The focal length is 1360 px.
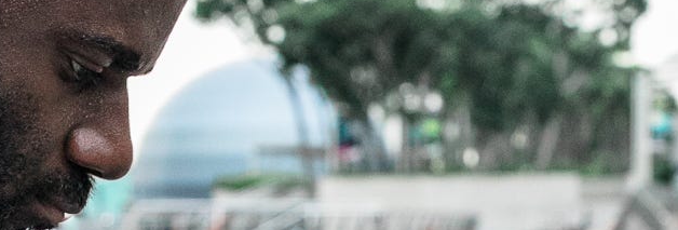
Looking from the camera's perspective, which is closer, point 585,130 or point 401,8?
point 401,8

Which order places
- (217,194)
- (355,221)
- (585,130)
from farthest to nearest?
(585,130), (217,194), (355,221)

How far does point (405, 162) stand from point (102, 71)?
4532 centimetres

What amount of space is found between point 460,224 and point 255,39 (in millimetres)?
8917

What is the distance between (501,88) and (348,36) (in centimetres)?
581

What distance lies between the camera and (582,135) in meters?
67.1

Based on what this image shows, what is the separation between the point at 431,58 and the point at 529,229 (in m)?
6.64

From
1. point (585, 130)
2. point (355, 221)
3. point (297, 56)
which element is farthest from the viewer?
point (585, 130)

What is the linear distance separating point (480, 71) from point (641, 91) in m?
24.9

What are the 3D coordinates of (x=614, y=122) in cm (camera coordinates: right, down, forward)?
(1521, 42, 7505)

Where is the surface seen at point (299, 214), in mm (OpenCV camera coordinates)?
(-723, 1822, 24889)

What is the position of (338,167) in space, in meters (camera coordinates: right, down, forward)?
(-0.02, 1.85, 47.59)

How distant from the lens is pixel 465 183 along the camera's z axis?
44.0m

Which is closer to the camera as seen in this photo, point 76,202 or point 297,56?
point 76,202

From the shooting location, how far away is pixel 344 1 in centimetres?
3927

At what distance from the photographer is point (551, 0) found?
4573 centimetres

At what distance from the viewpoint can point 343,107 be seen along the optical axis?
44007 millimetres

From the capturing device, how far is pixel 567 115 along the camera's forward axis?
58.2m

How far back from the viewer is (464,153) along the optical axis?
4604 cm

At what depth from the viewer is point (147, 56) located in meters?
1.02

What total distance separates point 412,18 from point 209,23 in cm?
647

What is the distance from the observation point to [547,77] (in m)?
43.8

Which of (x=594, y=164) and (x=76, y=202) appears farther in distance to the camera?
(x=594, y=164)
